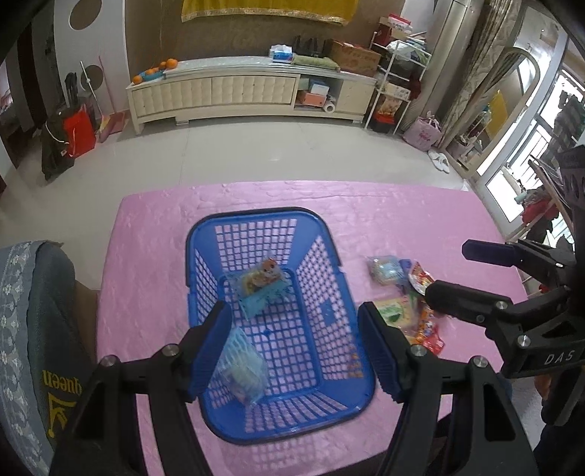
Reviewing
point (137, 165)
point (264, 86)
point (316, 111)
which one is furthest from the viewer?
point (316, 111)

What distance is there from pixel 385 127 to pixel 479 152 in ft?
4.157

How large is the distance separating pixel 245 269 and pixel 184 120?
134.9 cm

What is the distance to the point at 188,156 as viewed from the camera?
110.8 centimetres

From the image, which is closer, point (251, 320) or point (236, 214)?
point (236, 214)

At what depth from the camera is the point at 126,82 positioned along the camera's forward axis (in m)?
1.044

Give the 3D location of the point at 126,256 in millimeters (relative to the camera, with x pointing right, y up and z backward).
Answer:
(-300, -32, -337)

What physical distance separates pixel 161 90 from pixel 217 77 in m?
0.351

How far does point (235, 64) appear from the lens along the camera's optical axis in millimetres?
1045

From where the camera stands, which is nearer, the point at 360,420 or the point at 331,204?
the point at 360,420

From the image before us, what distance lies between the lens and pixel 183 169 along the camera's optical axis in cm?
104.9

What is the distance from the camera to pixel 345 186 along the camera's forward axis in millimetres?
520

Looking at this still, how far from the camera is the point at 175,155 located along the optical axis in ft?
3.602

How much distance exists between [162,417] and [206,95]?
4.989 ft

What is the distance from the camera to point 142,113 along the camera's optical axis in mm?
1076

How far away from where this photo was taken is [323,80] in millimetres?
1294

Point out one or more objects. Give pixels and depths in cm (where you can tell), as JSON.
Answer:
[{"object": "cartoon snack pack", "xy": [261, 278], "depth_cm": 31.6}, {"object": "green cracker pack", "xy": [394, 310], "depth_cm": 35.1}, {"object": "blue plastic basket", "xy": [199, 251], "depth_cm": 26.1}, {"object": "grey-blue cushioned chair", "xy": [23, 328]}, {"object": "cream TV cabinet", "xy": [248, 88], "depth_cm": 118.7}, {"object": "pale blue pack", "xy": [241, 371], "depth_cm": 21.5}]

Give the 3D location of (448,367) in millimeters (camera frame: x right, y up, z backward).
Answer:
(54, -44, -57)
